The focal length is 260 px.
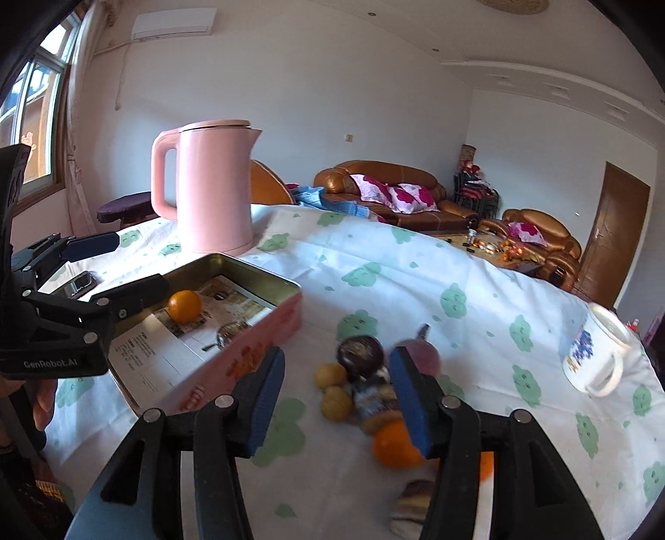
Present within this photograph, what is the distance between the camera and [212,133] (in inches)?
11.50

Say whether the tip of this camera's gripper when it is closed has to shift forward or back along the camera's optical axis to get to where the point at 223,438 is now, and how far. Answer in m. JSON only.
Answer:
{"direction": "back", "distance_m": 0.074}

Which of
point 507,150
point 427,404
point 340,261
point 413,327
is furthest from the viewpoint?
point 507,150

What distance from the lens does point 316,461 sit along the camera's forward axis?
5.86 inches

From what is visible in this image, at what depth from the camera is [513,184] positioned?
314.1cm

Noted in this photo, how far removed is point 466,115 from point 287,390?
16.557ft

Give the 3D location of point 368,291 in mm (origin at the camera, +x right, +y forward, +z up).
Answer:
(47, 360, -7)

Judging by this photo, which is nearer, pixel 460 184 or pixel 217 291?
pixel 217 291

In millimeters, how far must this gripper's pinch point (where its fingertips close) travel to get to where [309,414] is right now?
88

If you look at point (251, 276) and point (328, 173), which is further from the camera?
point (328, 173)

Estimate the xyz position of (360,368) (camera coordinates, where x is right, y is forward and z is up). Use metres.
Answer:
(0.021, 0.214, -0.071)

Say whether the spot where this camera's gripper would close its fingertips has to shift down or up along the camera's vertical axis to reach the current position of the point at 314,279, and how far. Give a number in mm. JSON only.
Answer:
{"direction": "up", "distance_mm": 46}

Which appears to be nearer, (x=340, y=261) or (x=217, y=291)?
(x=217, y=291)

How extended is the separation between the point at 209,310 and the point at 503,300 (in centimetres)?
41.1

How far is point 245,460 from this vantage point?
0.459 feet

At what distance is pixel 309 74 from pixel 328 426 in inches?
116.92

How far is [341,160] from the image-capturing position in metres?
2.731

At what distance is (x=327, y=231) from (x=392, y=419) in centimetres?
34.9

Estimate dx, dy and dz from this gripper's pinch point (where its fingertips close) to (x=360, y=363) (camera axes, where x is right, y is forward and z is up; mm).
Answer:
(20, 86, -31)

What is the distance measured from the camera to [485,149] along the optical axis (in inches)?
133.61

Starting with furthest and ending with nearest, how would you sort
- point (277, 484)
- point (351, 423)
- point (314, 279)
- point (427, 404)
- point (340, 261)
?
point (340, 261)
point (314, 279)
point (351, 423)
point (277, 484)
point (427, 404)

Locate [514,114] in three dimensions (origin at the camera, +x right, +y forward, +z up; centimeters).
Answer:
(294.3, 269.5, 282.4)

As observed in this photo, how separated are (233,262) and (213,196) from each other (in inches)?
5.11

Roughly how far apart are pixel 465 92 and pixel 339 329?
499.8 centimetres

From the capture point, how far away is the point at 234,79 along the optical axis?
166.2cm

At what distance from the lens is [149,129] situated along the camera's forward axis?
148.1 centimetres

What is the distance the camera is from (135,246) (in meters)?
0.381
